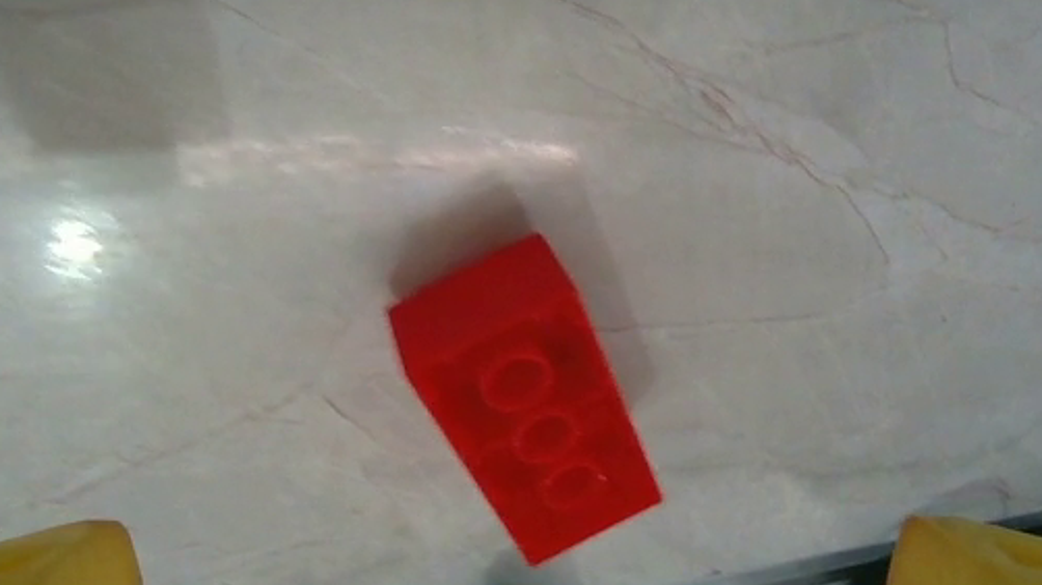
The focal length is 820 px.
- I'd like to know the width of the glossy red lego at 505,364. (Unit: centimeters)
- 3.1 cm
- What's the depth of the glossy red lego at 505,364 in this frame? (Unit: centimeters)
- 13.8 cm
